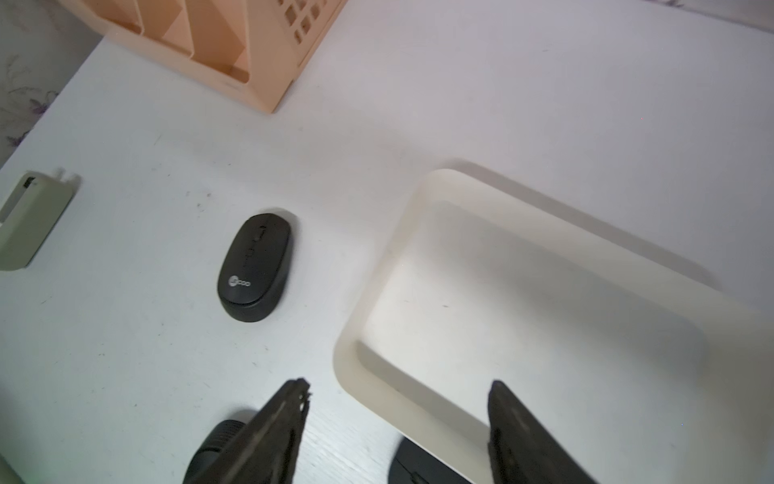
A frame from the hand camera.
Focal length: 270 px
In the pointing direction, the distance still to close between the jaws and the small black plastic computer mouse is 14.7 cm.
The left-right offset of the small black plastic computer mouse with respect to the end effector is 12.2 cm left.
